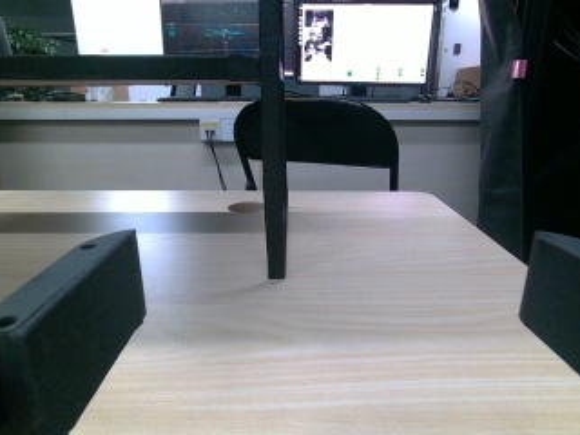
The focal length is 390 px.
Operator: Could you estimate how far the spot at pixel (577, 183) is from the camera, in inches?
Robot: about 45.5in
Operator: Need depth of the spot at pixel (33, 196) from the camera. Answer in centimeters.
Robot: about 57.0cm
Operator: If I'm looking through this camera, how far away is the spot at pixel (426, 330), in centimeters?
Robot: about 24.4cm
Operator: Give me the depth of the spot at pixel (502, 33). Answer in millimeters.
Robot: about 1183mm
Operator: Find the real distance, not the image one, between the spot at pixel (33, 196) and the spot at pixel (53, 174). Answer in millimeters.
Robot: about 1197mm
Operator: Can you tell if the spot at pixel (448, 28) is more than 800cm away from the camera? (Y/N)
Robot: N
